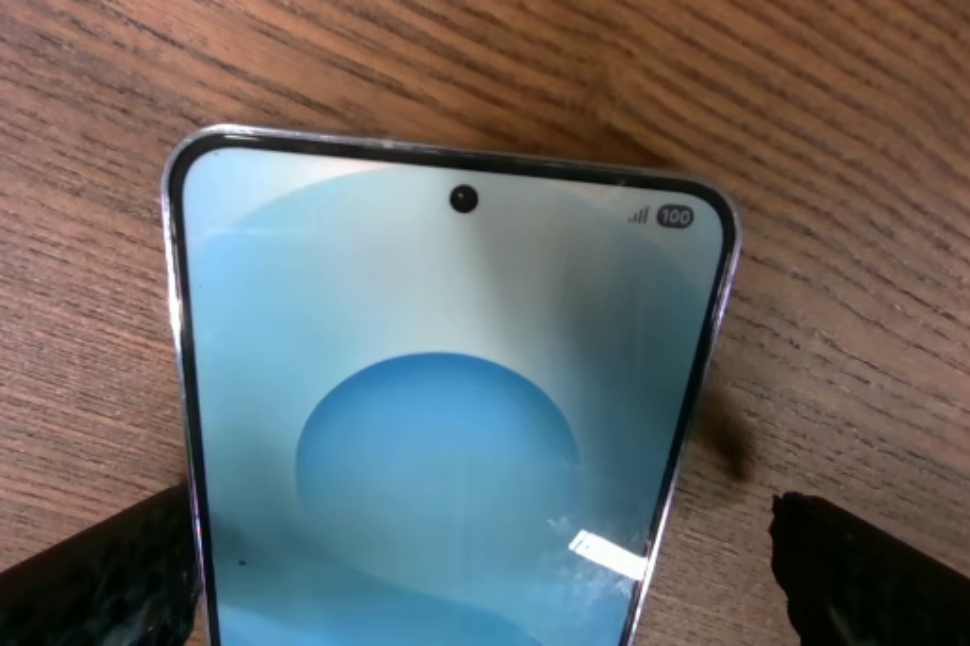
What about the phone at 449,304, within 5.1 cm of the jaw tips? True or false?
true
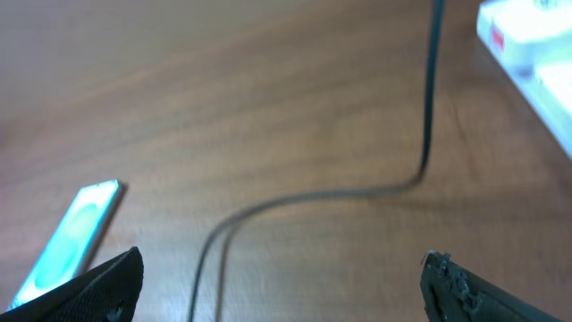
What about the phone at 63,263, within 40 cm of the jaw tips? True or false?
true
